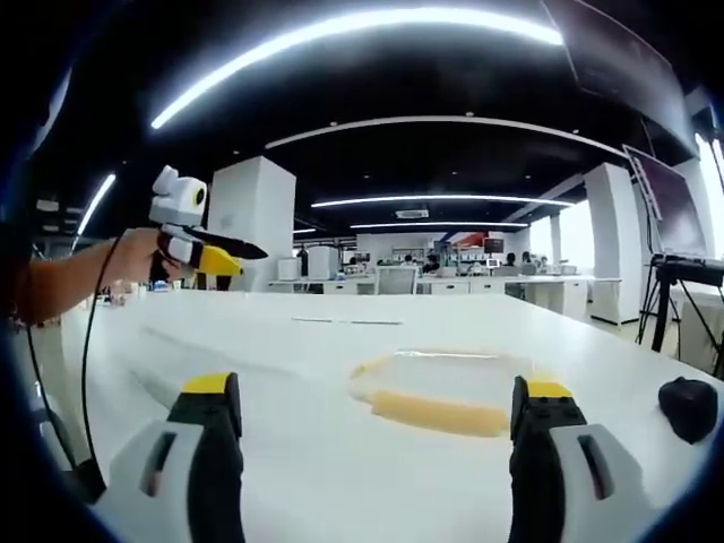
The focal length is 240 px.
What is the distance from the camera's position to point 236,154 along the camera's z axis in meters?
2.81

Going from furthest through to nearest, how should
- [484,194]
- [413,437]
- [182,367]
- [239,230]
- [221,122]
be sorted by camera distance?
[484,194], [239,230], [221,122], [182,367], [413,437]

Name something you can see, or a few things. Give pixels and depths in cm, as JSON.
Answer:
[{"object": "box", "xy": [444, 390], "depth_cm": 21.9}, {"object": "table", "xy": [283, 351], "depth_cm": 35.4}]

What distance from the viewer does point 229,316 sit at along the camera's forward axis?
2.033 feet

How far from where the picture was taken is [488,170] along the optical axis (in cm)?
358.2

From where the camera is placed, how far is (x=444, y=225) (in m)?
5.09

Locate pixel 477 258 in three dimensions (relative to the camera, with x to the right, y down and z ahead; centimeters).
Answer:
(232.2, -38.6, 498.0)

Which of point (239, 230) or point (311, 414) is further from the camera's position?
point (239, 230)

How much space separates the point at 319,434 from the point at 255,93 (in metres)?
2.84

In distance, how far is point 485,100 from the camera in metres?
1.89

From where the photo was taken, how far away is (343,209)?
546.2 centimetres

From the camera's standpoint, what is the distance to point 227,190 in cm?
299.5

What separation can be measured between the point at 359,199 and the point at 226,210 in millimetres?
2938

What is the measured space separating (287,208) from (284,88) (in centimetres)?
209.6

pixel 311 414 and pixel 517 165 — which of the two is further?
pixel 517 165

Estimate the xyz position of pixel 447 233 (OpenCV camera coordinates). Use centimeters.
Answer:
(162.4, -93.2, 505.8)

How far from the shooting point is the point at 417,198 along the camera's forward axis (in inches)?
190.03

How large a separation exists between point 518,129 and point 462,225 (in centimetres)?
286.7
